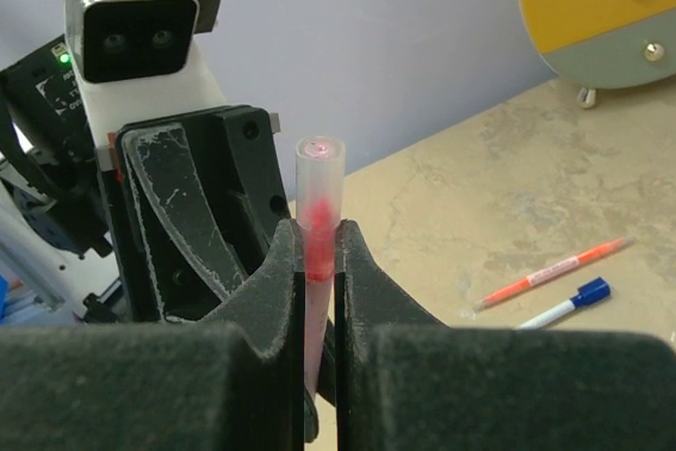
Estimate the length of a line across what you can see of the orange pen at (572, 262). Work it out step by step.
Real size ~ 15.3 cm
Opposite edges: (475, 305), (630, 237)
Size in the image = sqrt((630 - 475)**2 + (305 - 237)**2) = 169 px
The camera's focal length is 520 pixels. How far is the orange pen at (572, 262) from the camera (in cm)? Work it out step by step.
Distance from the camera = focal length * real size / size in the image = 520 * 15.3 / 169 = 47.1 cm
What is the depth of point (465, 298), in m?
0.494
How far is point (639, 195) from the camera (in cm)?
50.4
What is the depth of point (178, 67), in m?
0.213
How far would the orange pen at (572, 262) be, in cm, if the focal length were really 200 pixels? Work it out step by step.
Distance from the camera = focal length * real size / size in the image = 200 * 15.3 / 169 = 18.1 cm
